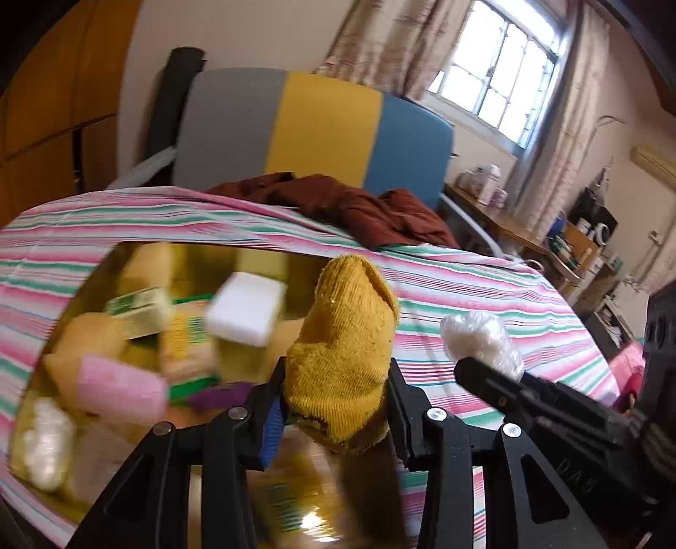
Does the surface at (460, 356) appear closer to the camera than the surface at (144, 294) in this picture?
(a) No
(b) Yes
(b) Yes
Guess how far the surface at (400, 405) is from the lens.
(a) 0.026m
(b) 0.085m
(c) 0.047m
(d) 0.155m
(b) 0.085m
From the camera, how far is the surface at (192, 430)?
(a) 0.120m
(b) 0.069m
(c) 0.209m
(b) 0.069m
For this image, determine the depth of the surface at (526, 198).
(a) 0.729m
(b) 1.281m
(b) 1.281m
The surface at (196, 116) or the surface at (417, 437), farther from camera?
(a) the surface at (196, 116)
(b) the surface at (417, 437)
(a) the surface at (196, 116)
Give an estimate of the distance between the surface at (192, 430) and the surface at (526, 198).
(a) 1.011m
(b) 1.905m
(b) 1.905m
